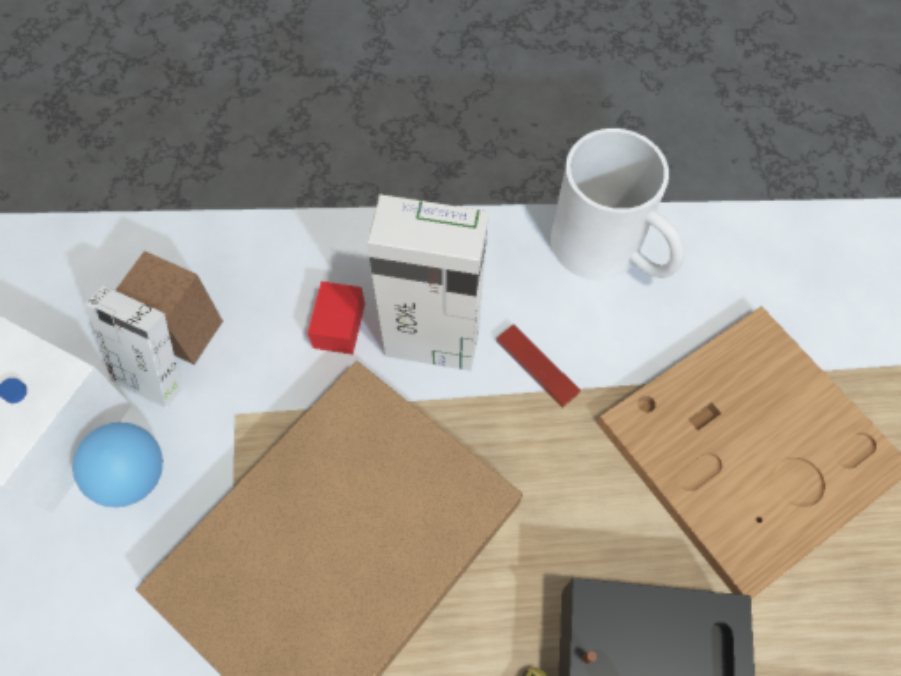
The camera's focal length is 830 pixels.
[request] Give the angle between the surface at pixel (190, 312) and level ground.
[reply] 90°
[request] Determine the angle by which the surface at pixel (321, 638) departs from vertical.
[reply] 90°
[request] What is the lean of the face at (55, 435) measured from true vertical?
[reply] 0°
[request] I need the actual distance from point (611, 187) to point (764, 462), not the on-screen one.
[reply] 24 centimeters
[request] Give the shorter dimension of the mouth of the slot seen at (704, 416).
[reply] 1 centimeter
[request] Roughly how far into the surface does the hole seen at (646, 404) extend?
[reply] 1 centimeter
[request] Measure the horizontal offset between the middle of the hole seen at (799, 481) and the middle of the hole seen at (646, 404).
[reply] 11 centimeters
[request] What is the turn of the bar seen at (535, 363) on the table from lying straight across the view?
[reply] 49°
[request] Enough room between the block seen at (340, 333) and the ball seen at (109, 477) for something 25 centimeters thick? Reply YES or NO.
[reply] NO
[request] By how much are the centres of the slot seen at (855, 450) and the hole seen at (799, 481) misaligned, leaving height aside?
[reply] 5 centimeters
